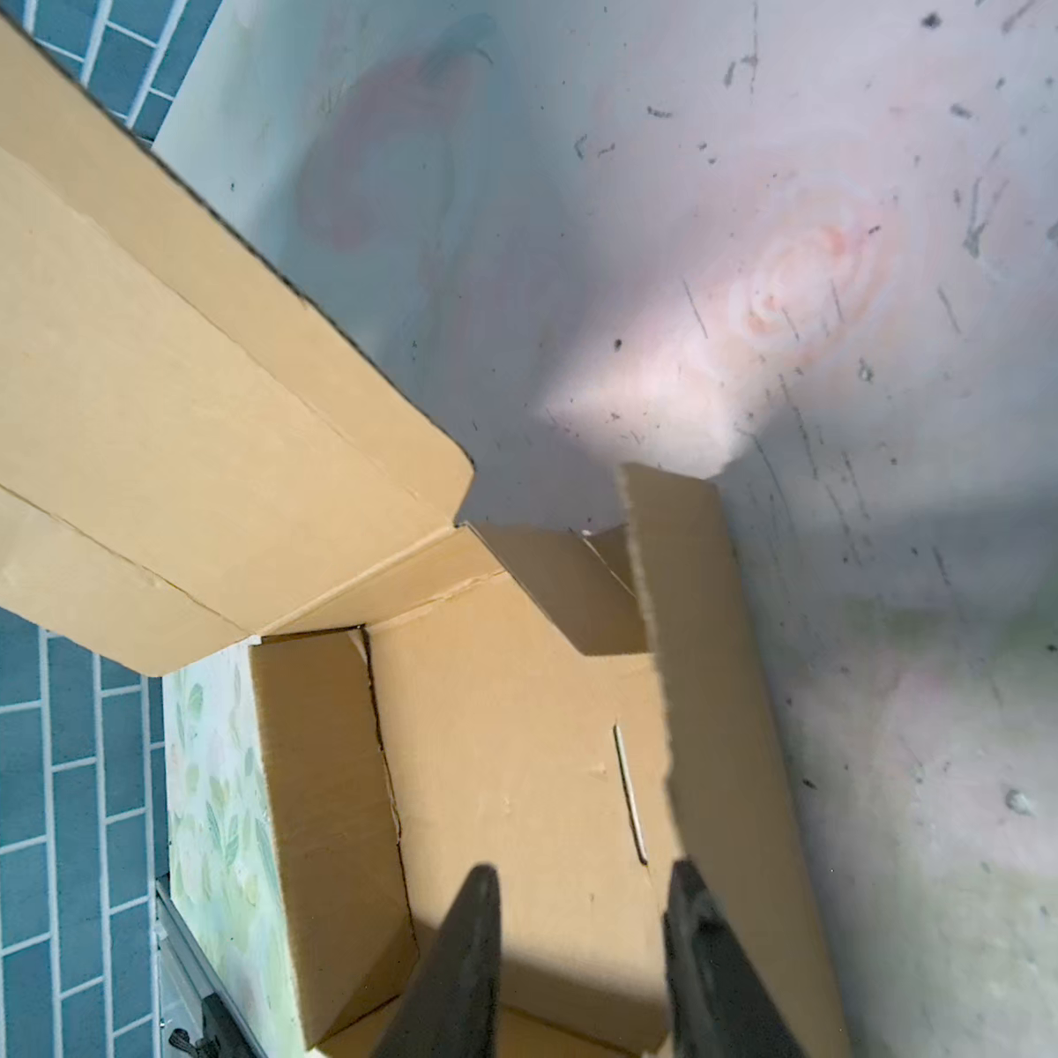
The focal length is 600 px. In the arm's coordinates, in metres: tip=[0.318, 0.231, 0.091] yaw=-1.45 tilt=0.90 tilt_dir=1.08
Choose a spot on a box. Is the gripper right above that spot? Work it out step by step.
Box: pixel (190, 487)
Going straight down, the gripper lands at: (755, 790)
Offset right in the picture: about -0.139 m
Offset up in the picture: about 0.070 m
Picture right, in the arm's axes = (cos(yaw), sin(yaw)) = (cos(-1.45), sin(-1.45)) = (0.121, -0.993)
Picture up, in the arm's axes = (-sin(yaw), cos(yaw)) = (0.993, 0.121)
Move = offset right * picture right + offset up * picture up = -0.139 * (0.121, -0.993) + 0.070 * (0.993, 0.121) = (0.053, 0.146) m
New position = tip + move = (0.318, 0.231) + (0.053, 0.146) = (0.371, 0.377) m
Length of the move = sqrt(0.053^2 + 0.146^2) = 0.155 m
Lined up (within 0.02 m)? 0.155 >= 0.02, so no
